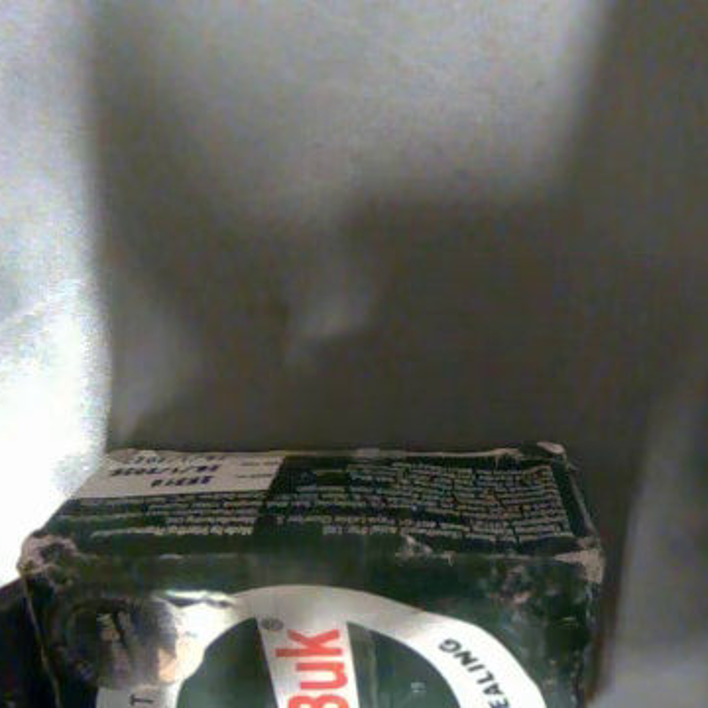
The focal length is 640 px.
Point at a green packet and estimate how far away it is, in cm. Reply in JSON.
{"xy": [362, 579], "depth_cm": 6.5}
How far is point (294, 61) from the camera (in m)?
0.070
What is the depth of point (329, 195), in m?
0.075
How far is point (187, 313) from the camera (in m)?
0.080
